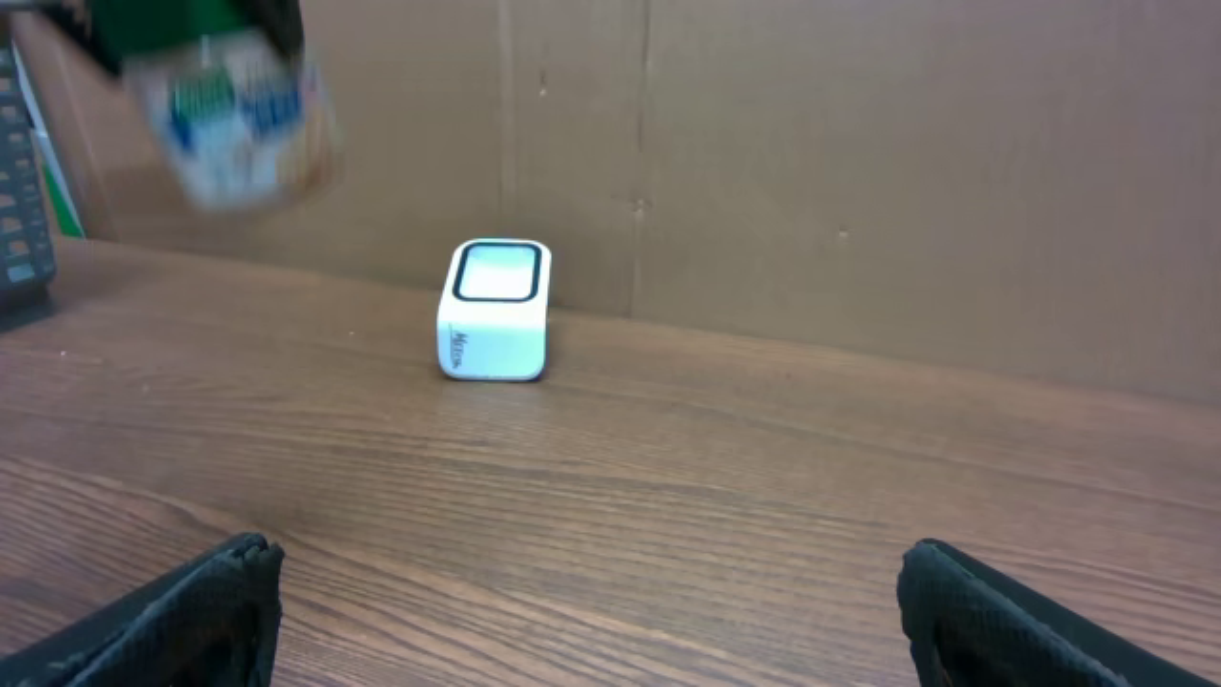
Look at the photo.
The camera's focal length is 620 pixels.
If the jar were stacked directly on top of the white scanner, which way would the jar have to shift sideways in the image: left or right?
right

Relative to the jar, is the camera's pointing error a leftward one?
no

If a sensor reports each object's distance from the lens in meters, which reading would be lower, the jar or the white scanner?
the jar

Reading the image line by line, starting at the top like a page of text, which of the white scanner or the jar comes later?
the white scanner

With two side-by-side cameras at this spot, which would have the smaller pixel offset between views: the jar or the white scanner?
the white scanner

